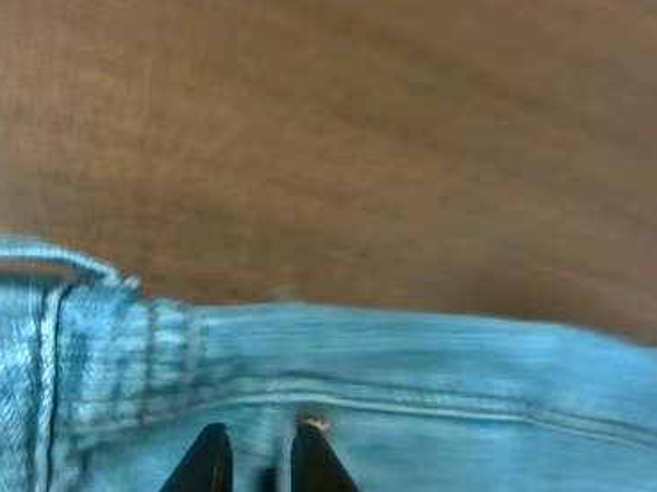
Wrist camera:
Question: How far would my fingertips travel in a straight line to get to the denim at pixel (500, 425)?
Answer: around 14.1 cm

